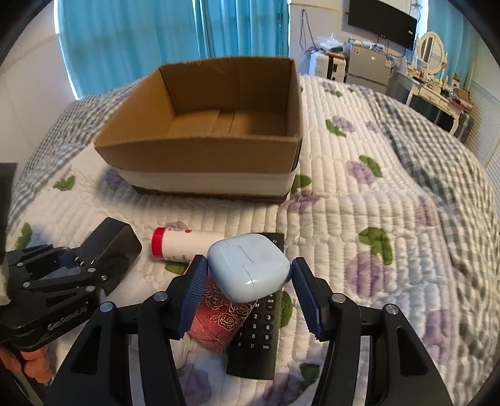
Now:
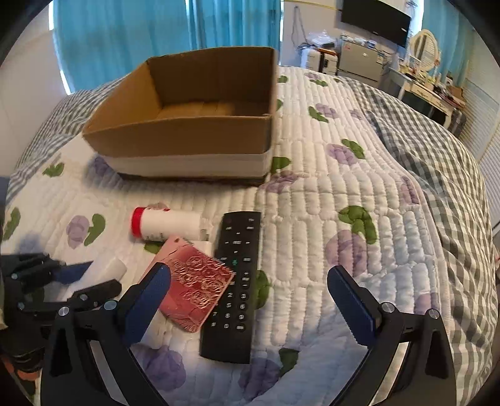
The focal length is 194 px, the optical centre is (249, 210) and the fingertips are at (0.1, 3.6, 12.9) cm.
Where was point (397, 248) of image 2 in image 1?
[412, 269]
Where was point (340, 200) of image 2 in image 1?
[360, 222]
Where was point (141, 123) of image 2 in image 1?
[160, 139]
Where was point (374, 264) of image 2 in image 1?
[390, 284]
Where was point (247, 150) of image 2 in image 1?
[271, 171]
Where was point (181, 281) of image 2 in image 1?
[208, 304]
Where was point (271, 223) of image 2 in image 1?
[294, 245]
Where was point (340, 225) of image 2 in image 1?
[360, 246]
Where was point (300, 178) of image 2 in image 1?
[322, 198]
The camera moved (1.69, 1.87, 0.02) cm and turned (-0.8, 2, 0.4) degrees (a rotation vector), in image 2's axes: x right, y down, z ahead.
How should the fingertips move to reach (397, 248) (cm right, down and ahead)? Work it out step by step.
Match in image 1: (412, 269)
Lens distortion: too large to triangulate
Estimated depth ≈ 13.5 cm
Right of the camera ≈ 13.5 cm
Down from the camera ≈ 3.5 cm
Offset = (right, down, depth) − fingertips = (13.5, 3.5, 13.5) − (0.1, 3.6, 12.9) = (13.4, -0.1, 0.6) cm
Would the fingertips close on that exact spot? no
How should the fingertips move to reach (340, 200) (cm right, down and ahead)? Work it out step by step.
Match in image 1: (360, 222)
Lens distortion: too large to triangulate
Estimated depth ≈ 17.8 cm
Right of the camera ≈ 9.1 cm
Down from the camera ≈ -0.9 cm
Offset = (right, down, depth) − fingertips = (9.1, -0.9, 17.8) − (0.1, 3.6, 12.9) = (9.0, -4.5, 4.9) cm
Would the fingertips close on that exact spot? no
